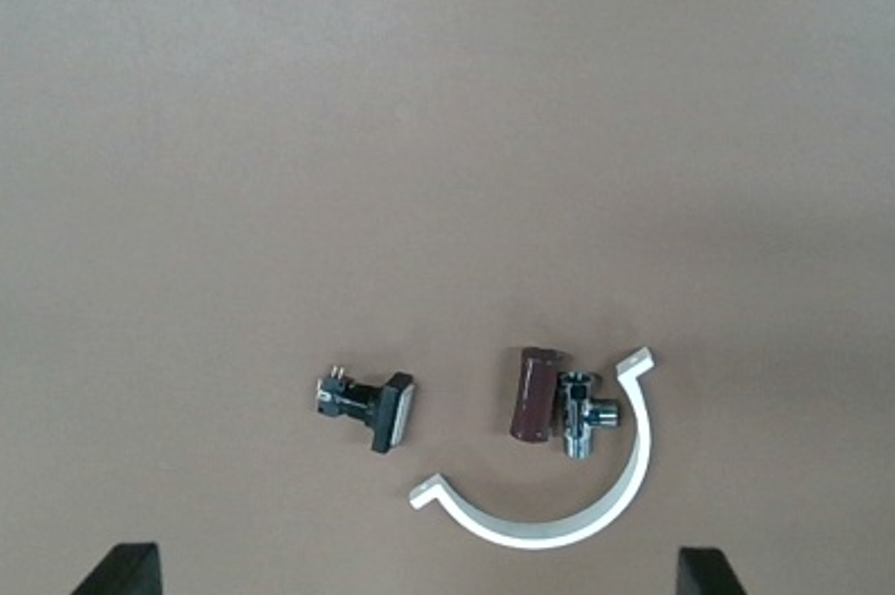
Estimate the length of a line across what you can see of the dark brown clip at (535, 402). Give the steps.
Physical size ≈ 6.5 cm
Edge pixels: (530, 443), (544, 349)
Size in the image = √((544 - 530)² + (443 - 349)²) = 95 px
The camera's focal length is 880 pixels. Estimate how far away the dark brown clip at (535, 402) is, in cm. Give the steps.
Distance from the camera = focal length × physical size / size in the image = 880 × 6.5 / 95 = 60.2 cm
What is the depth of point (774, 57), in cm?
56.7
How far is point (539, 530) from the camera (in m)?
0.631
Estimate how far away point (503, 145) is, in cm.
58.5
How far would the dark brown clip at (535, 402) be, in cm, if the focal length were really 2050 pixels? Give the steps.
Distance from the camera = focal length × physical size / size in the image = 2050 × 6.5 / 95 = 140.3 cm
